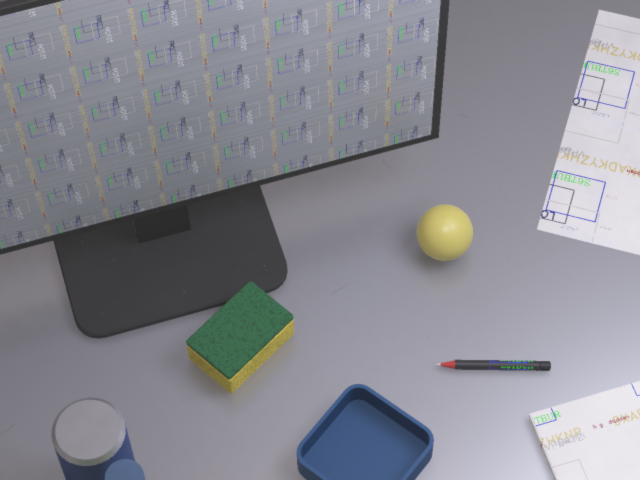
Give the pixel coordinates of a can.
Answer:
(90, 438)

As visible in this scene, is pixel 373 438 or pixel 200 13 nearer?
pixel 200 13

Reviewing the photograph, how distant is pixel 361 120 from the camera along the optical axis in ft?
5.51

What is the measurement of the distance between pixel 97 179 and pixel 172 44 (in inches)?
7.64

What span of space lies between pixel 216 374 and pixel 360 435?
15.1cm

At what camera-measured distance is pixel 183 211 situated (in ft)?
5.70

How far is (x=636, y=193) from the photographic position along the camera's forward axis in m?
1.80

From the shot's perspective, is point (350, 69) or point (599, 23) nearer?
point (350, 69)

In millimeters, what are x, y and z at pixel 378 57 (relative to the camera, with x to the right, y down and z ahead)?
(54, -169, 1600)

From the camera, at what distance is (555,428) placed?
1653mm

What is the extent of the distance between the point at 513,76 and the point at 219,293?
0.41 m

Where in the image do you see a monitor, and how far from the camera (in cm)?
[193, 134], 161.4 cm

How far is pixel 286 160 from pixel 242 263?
0.12 meters

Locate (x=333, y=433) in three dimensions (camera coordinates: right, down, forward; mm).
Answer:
(13, 185, 1661)

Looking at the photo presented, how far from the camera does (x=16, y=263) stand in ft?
5.79

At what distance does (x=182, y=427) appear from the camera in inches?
65.73

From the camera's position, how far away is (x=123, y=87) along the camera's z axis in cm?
152.2

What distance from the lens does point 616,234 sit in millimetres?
1773
